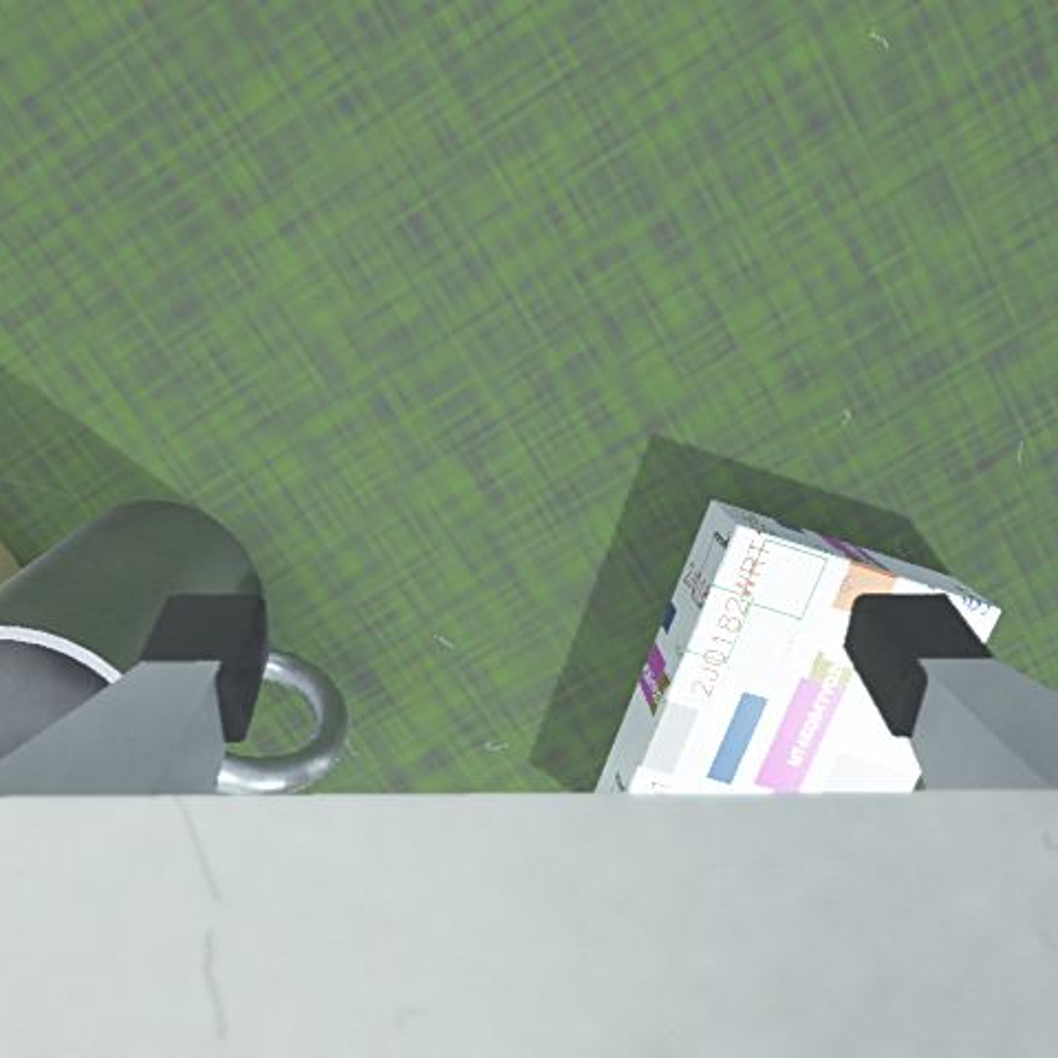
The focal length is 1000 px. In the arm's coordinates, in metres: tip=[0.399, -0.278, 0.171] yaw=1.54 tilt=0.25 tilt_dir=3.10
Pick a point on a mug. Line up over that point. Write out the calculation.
Mug: at (87, 620)
Where the gripper would land: (492, 371)
Error right in the picture ≈ -0.095 m
Error up in the picture ≈ -0.045 m
Picture right, in the arm's axes = (cos(yaw), sin(yaw)) = (cos(1.54), sin(1.54)) = (0.031, 1.000)
Picture up, in the arm's axes = (-sin(yaw), cos(yaw)) = (-1.000, 0.031)
Move = error right * picture right + error up * picture up = -0.095 * (0.031, 1.000) + (-0.045) * (-1.000, 0.031) = (0.042, -0.096) m
Goal = tip + move = (0.399, -0.278) + (0.042, -0.096) = (0.441, -0.374) m
Length of the move = sqrt(0.042^2 + (-0.096)^2) = 0.105 m
Lined up to begin with (within 0.02 m)? 0.105 >= 0.02, so no
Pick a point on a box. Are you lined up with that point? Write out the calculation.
Box: at (768, 668)
Where the gripper would land: (492, 371)
Error right in the picture ≈ 0.084 m
Error up in the picture ≈ -0.086 m
Picture right, in the arm's axes = (cos(yaw), sin(yaw)) = (cos(1.54), sin(1.54)) = (0.031, 1.000)
Picture up, in the arm's axes = (-sin(yaw), cos(yaw)) = (-1.000, 0.031)
Move = error right * picture right + error up * picture up = 0.084 * (0.031, 1.000) + (-0.086) * (-1.000, 0.031) = (0.089, 0.081) m
Goal = tip + move = (0.399, -0.278) + (0.089, 0.081) = (0.488, -0.197) m
Length of the move = sqrt(0.089^2 + 0.081^2) = 0.120 m
Lined up (within 0.02 m)? 0.120 >= 0.02, so no
